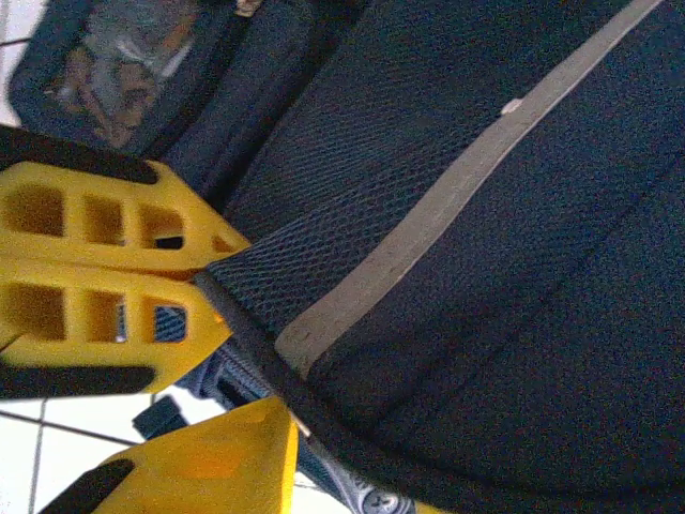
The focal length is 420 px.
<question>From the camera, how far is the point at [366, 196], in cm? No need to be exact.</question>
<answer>9</answer>
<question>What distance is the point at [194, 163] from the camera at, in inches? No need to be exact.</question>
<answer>7</answer>
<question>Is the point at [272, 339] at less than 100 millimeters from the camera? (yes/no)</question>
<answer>Yes.</answer>
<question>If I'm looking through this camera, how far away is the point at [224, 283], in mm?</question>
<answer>92</answer>
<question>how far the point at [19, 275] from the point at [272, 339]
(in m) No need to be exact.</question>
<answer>0.05</answer>
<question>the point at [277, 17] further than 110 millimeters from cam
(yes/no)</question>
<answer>Yes.</answer>
